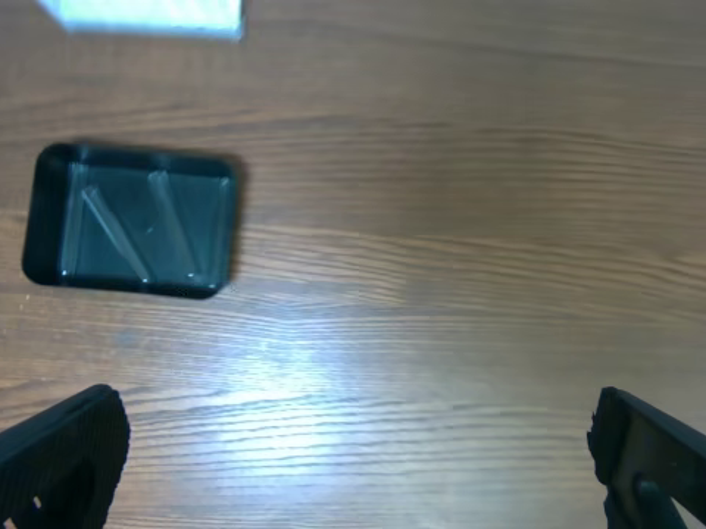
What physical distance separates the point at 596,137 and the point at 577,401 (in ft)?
0.903

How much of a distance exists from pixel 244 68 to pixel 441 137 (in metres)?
0.214

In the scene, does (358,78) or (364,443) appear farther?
(358,78)

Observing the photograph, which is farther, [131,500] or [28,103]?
[28,103]

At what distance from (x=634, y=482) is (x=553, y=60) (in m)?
0.525

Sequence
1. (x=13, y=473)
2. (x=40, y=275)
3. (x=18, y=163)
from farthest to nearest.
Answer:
1. (x=18, y=163)
2. (x=40, y=275)
3. (x=13, y=473)

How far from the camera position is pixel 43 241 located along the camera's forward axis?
448 mm

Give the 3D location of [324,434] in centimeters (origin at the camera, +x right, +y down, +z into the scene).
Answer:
(-2.7, 16.4, 46.2)

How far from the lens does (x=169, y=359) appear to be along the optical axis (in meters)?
0.461

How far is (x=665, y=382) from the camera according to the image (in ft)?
1.587

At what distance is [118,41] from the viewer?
1.612 ft

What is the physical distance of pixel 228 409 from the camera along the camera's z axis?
0.460 m

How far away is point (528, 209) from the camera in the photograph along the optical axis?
1.621 feet

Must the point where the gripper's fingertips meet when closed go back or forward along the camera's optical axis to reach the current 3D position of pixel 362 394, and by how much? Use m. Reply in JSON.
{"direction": "forward", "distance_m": 0.368}

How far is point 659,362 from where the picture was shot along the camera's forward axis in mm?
485

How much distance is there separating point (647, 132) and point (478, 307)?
264 millimetres

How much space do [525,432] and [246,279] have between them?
0.314 meters

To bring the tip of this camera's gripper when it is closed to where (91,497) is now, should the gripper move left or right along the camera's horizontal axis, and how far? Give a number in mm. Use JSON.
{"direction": "left", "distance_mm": 49}

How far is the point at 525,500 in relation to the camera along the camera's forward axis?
0.466 metres

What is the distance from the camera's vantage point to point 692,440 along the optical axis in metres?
0.073

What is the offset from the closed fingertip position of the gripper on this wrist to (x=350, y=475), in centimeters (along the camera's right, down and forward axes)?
(-0.3, 17.1, 36.1)

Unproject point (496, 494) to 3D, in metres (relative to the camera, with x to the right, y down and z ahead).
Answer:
(0.140, 0.225, 0.465)

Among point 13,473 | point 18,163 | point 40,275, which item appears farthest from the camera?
point 18,163

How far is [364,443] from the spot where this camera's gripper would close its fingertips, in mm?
391

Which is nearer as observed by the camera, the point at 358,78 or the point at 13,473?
the point at 13,473

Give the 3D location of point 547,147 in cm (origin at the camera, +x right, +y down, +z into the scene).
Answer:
(20.4, -12.2, 50.1)

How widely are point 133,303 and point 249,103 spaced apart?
230 millimetres
